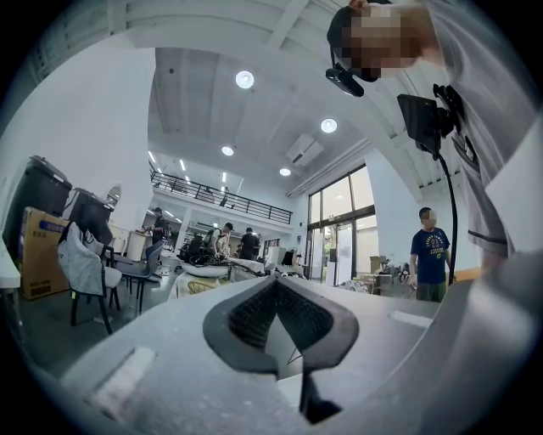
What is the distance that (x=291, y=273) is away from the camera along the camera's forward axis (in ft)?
14.66

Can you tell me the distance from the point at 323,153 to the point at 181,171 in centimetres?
783.1

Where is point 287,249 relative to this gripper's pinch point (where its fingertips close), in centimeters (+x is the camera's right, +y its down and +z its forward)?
(68.9, 176.5, 654.3)

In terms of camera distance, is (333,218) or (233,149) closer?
(333,218)

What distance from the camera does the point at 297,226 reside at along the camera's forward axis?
6.57 meters

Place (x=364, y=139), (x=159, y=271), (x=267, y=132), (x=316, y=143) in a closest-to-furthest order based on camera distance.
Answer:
1. (x=159, y=271)
2. (x=364, y=139)
3. (x=316, y=143)
4. (x=267, y=132)

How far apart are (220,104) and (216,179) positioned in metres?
4.09

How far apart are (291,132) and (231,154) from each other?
9.009ft

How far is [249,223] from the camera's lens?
20.008 ft

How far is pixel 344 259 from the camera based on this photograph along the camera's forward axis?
4.04 metres

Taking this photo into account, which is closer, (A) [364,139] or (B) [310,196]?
(A) [364,139]

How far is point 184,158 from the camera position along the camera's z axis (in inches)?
211.02

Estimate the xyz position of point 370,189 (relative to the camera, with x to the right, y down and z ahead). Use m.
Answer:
(3.298, -0.896, 3.752)

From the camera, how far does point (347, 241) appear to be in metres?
4.17

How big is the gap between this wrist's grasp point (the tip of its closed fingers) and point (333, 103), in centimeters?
158.3

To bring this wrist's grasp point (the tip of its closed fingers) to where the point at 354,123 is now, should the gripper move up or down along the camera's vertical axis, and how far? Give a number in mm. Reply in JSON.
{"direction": "up", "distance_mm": 1085}

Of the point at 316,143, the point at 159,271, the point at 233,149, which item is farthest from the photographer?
the point at 233,149

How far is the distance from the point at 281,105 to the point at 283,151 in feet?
6.92

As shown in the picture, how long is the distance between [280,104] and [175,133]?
211.83 inches

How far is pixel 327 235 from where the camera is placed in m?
5.10

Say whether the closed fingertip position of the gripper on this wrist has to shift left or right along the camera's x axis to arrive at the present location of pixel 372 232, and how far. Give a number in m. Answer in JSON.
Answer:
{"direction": "right", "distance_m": 3.082}

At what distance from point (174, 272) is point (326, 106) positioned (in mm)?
7084

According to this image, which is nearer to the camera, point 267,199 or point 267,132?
point 267,132

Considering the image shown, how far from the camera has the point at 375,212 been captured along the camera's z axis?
3.12m

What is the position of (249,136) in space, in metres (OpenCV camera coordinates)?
(-1.102, -3.591, 5.254)

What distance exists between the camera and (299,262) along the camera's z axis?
5.27 meters

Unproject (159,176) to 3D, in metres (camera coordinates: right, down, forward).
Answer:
(-5.466, -1.850, 4.753)
